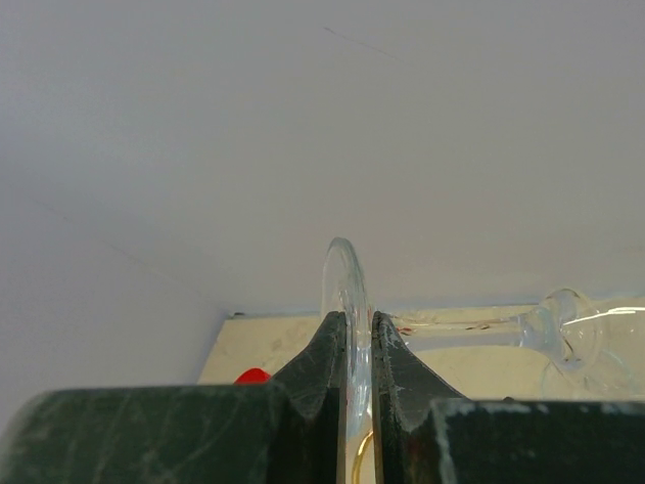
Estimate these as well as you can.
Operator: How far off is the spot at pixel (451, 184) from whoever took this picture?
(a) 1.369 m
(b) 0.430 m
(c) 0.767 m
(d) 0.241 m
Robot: b
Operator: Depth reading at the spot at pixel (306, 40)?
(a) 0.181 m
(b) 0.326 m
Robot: b
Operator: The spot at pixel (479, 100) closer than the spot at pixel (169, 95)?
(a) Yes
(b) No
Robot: a
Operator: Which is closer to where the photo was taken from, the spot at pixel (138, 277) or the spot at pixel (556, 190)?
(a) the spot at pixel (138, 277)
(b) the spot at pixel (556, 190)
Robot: b
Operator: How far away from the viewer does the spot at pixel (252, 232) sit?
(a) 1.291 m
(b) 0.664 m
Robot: b
